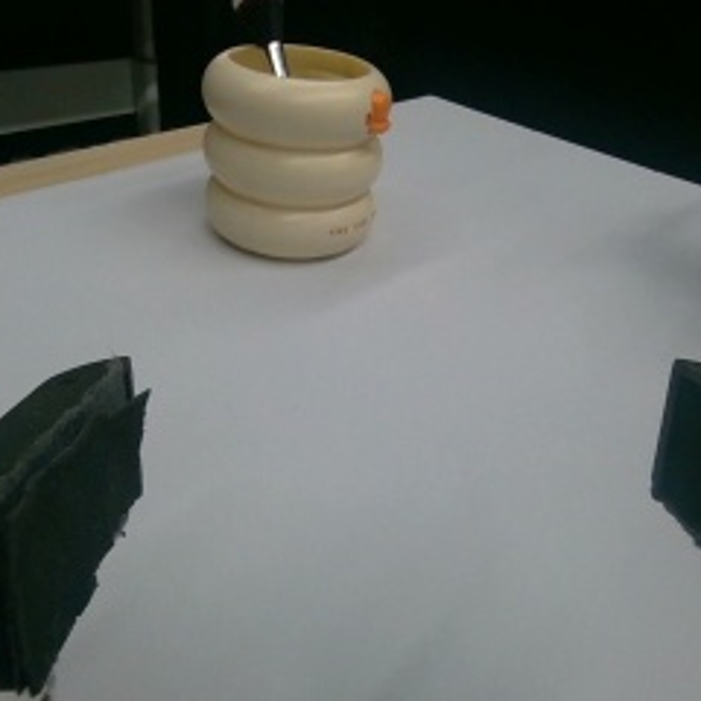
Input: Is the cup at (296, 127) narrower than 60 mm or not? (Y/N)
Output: N
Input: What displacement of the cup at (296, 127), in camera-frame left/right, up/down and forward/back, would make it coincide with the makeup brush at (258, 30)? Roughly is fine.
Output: 26 mm to the left, 74 mm up and 49 mm forward
